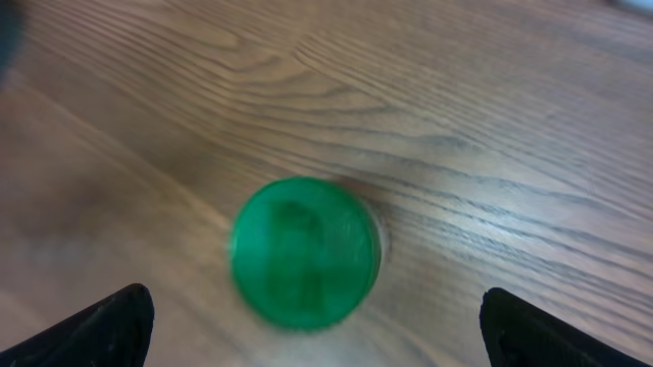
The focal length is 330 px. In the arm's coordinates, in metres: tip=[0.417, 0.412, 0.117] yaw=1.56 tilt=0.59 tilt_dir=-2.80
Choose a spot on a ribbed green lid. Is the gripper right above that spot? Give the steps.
Ribbed green lid: pixel (304, 236)
Where the gripper would land: (345, 280)
Error right in the picture ≈ -0.018 m
Error up in the picture ≈ 0.018 m
Picture right, in the arm's axes = (cos(yaw), sin(yaw)) = (cos(1.56), sin(1.56)) = (0.011, 1.000)
Picture up, in the arm's axes = (-sin(yaw), cos(yaw)) = (-1.000, 0.011)
Move = error right * picture right + error up * picture up = -0.018 * (0.011, 1.000) + 0.018 * (-1.000, 0.011) = (-0.018, -0.018) m
Goal = tip + move = (0.417, 0.412) + (-0.018, -0.018) = (0.399, 0.394) m
Distance to move = sqrt((-0.018)^2 + (-0.018)^2) = 0.025 m
Lined up (within 0.02 m)? 0.025 >= 0.02, so no
